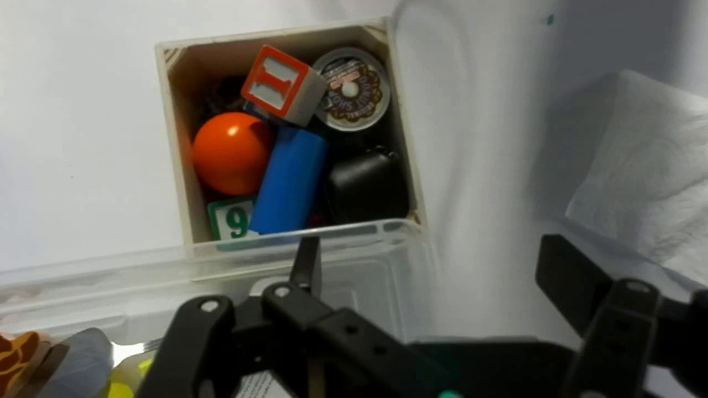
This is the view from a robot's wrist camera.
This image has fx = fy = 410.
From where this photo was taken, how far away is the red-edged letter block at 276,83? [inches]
Around 8.0 inches
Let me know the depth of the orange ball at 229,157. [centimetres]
Around 22.0 centimetres
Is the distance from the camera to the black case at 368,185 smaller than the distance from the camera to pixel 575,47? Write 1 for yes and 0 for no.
1
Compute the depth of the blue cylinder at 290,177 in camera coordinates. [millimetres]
Around 220 millimetres
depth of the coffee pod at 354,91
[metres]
Around 0.235 metres
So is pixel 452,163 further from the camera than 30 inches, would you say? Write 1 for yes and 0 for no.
0
